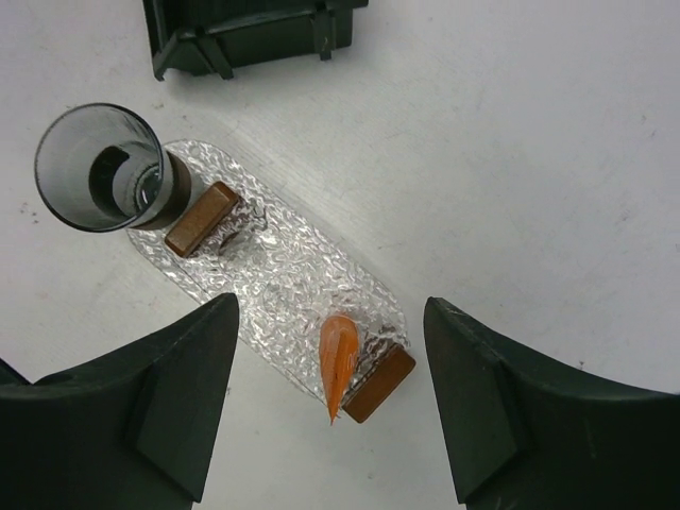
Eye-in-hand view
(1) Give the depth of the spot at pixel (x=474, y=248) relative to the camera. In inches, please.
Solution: Looks like 14.6 inches.
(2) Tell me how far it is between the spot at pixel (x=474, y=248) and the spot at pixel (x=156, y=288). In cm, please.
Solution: Just about 28.5 centimetres.
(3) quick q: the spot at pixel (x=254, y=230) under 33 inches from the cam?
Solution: Yes
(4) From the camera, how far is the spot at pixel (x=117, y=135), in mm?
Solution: It's roughly 294 millimetres from the lens.
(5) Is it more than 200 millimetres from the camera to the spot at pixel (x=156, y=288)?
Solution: Yes
